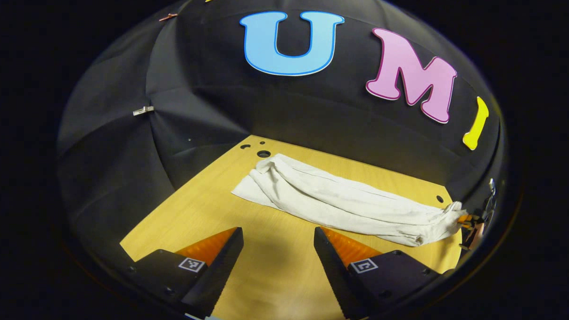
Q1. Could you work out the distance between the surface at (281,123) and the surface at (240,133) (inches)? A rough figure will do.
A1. about 9 in

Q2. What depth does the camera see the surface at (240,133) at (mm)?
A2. about 696 mm

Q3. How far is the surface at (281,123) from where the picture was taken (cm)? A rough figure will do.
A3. about 59 cm

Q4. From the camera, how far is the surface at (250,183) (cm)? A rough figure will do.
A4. about 45 cm

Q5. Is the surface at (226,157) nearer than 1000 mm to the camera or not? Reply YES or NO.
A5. YES

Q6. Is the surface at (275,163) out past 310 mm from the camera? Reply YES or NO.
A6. YES

